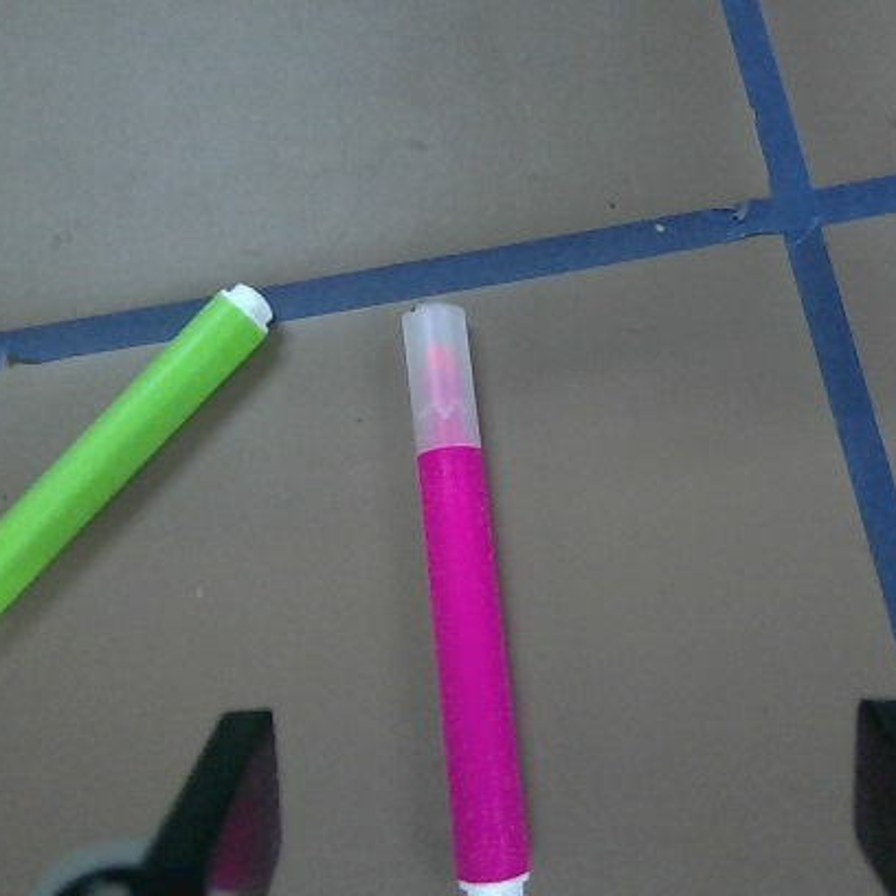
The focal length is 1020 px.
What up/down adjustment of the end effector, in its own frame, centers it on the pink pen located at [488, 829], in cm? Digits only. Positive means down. 4.6
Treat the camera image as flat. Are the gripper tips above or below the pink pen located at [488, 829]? above
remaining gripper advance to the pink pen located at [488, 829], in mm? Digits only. 51
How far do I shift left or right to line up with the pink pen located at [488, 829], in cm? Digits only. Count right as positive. -1.1
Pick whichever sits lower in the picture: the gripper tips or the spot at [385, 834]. the spot at [385, 834]
